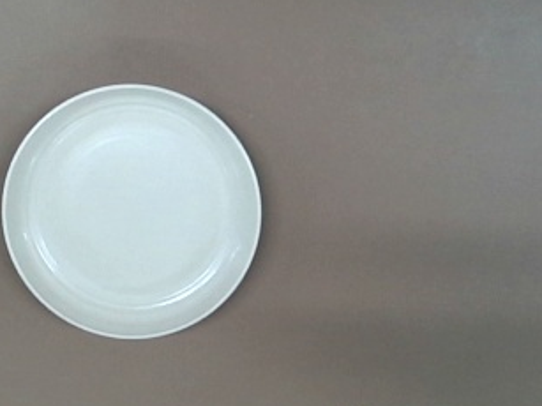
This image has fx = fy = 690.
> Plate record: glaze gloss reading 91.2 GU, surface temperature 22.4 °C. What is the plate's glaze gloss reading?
91.2 GU
> Estimate how far from the lens the beige plate at 131,212 is. Give it in centimetres.
54.4
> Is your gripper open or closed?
I can't tell, because my gripper isn't visible in the picture.
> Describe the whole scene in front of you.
A single round, off-white plate with a raised rim lies on the left side of the view, with light reflecting off its glossy inside. The rest of the view is a plain grey-brown surface with soft shadows and nothing else on it.
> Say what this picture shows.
A round, pale plate with nothing on it sits on a plain grey-brown surface.
> Give your best guess for how wide the beige plate at 131,212 is. Give it in centimetres.
20.2
